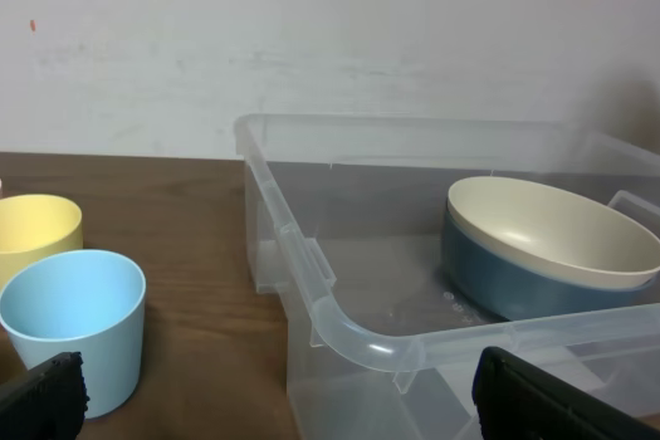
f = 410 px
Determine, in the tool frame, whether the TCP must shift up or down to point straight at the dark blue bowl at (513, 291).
Down
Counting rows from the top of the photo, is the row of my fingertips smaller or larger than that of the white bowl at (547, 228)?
Larger
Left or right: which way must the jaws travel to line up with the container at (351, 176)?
Right
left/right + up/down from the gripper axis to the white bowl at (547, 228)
28.2 centimeters to the right / 11.1 centimeters down
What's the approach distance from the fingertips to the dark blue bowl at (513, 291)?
21.0 centimeters
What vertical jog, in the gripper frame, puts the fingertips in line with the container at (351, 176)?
6.4 centimeters down
